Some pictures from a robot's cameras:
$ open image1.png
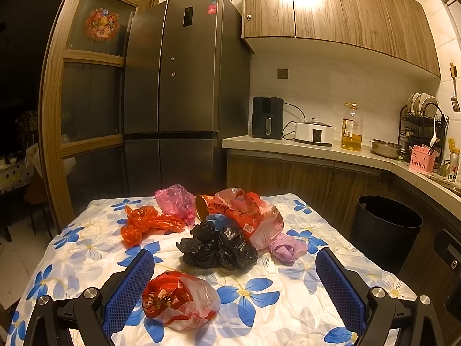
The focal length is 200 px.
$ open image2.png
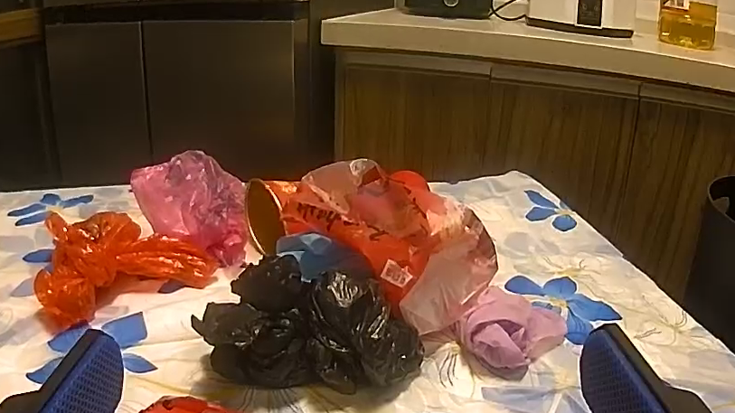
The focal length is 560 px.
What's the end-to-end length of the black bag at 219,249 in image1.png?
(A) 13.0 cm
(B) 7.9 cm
(A) 13.0 cm
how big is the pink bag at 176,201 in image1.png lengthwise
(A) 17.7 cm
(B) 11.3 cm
(B) 11.3 cm
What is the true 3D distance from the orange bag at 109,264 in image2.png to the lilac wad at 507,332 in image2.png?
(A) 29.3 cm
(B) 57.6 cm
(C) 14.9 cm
(A) 29.3 cm
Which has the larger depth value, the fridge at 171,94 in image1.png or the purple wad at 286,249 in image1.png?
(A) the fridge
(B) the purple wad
(A) the fridge
